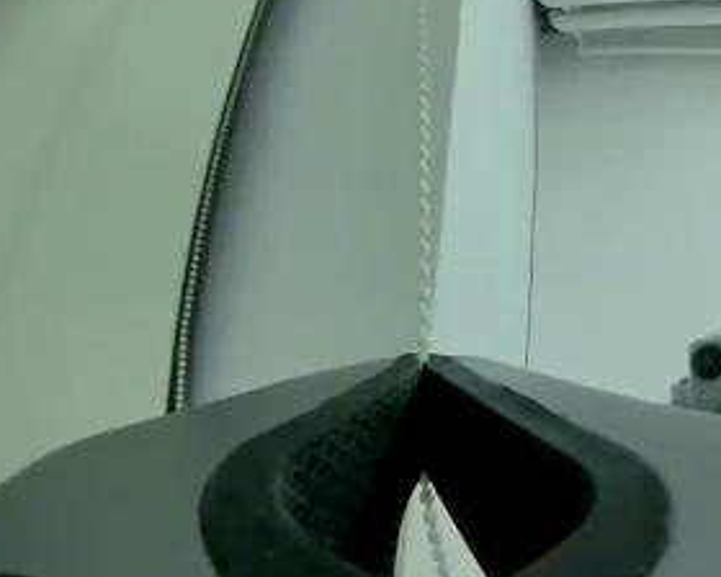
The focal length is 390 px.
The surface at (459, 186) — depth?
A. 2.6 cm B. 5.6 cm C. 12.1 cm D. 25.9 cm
D

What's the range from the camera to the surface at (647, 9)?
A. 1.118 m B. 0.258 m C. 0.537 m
A

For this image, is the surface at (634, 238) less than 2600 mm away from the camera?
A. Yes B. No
A

